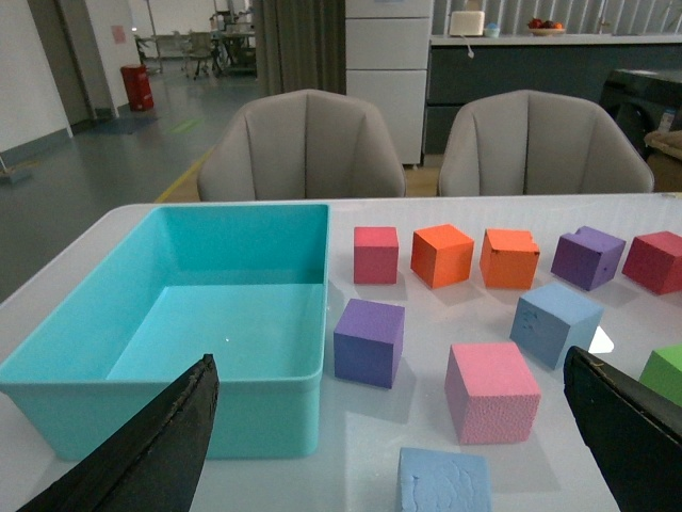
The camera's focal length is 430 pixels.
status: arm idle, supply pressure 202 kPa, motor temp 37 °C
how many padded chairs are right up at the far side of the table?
two
Depth to the surface at (x=268, y=424), please. Measure in inches.
about 12.7 in
What is the depth value of the blue block at (x=554, y=323), in inches?
about 16.5 in
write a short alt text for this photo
colorful cubes and an empty teal bin on a white table, seen from a gripper's camera.
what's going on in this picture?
an empty teal bin sits on a white table next to a scatter of colorful cubes, with two padded chairs and a kitchen area behind and dark gripper fingers in the foreground.
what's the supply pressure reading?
202 kPa
What distance is the surface at (x=376, y=488) from the camera at, in inches?
about 13.2 in
Need to know the nearer one: the surface at (x=575, y=402) or the surface at (x=518, y=320).
the surface at (x=575, y=402)
